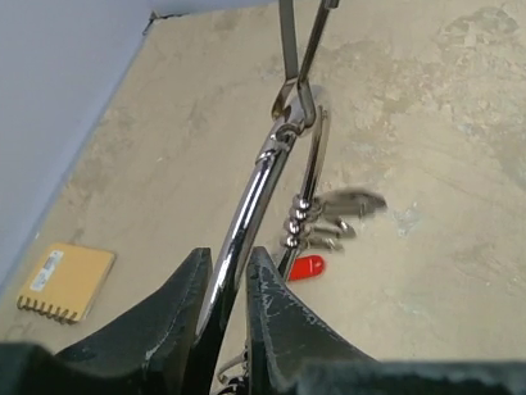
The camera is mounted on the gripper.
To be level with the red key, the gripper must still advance 0.16 meters.
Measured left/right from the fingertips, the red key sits 0.06 meters right.
